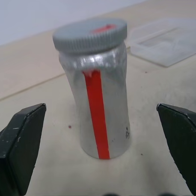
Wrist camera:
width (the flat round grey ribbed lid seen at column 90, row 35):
1.9 centimeters.
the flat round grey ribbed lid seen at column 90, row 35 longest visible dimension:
4.7 centimeters.
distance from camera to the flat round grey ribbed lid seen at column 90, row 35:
9.6 centimeters.
